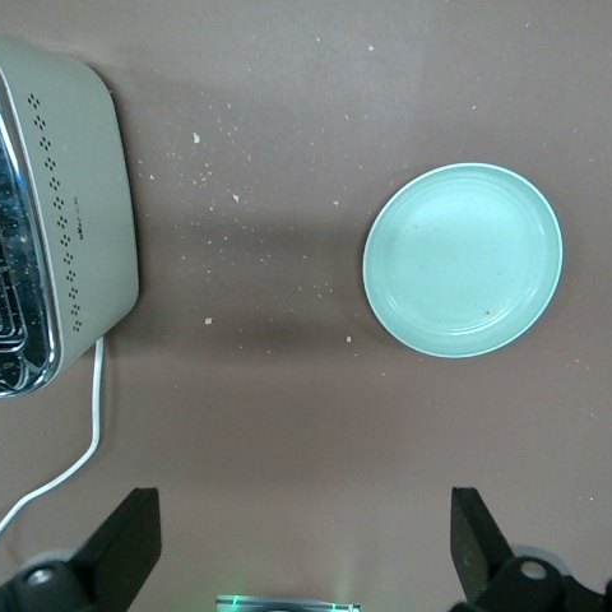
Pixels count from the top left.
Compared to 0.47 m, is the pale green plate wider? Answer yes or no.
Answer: No
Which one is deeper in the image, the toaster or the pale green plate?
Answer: The pale green plate
